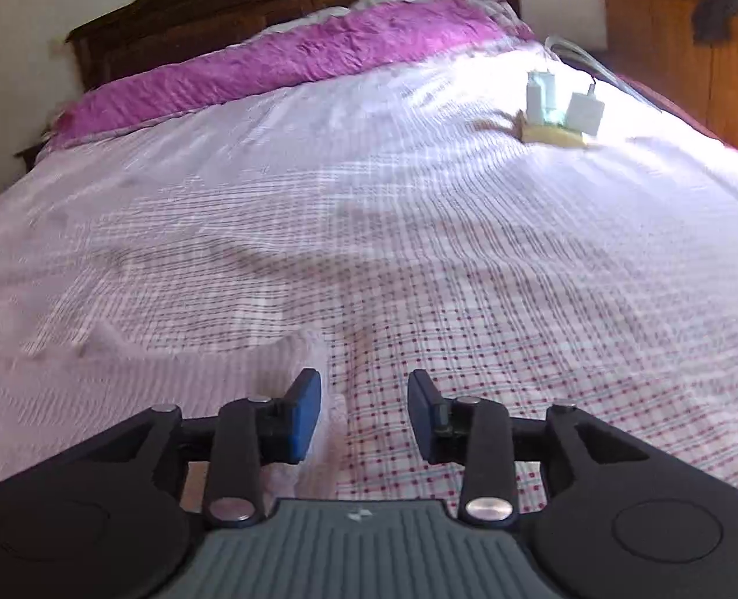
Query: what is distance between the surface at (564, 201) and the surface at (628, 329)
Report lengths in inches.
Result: approx 6.3 inches
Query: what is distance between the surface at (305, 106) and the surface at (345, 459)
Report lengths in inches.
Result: approx 34.2 inches
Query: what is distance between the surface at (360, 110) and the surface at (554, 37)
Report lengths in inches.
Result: approx 55.7 inches
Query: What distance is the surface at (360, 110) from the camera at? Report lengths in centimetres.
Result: The depth is 74.3 centimetres.
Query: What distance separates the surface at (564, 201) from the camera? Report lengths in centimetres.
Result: Depth: 32.7 centimetres.
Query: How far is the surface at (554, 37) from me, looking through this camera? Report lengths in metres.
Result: That's 1.546 metres.
